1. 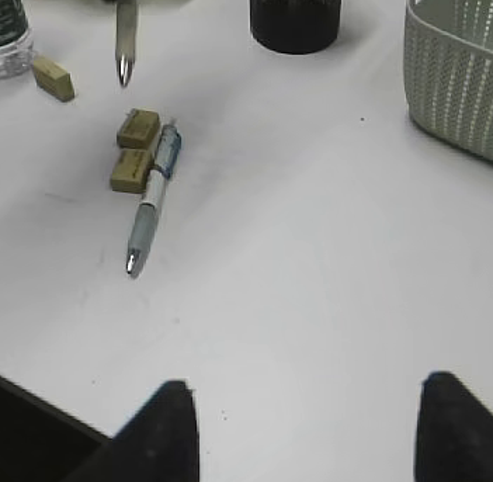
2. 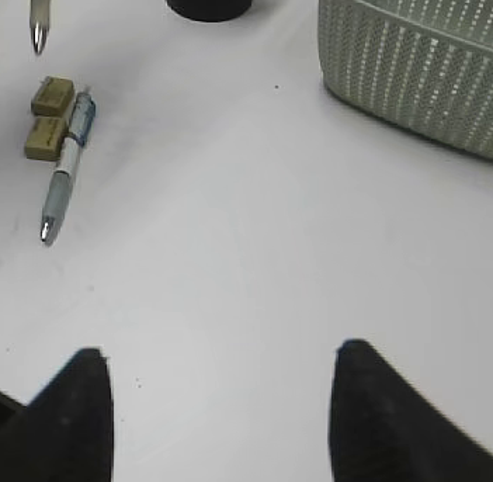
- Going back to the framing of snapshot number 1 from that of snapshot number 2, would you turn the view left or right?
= left
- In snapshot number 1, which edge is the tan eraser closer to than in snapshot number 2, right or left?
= right
